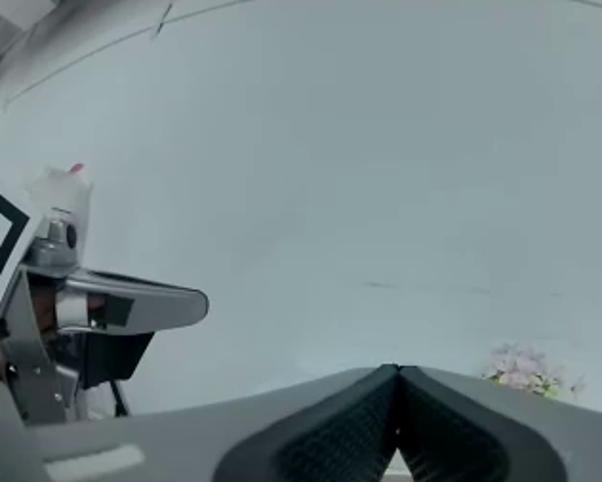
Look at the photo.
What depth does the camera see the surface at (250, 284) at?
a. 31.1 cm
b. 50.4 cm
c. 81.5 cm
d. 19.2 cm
c
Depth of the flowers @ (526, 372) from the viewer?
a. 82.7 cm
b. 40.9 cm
b
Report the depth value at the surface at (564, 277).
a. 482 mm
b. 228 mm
a
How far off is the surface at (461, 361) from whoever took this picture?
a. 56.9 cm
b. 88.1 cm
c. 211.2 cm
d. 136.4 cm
a
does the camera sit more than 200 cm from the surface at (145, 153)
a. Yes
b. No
b
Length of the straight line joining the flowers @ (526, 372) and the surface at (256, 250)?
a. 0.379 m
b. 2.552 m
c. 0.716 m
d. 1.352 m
c
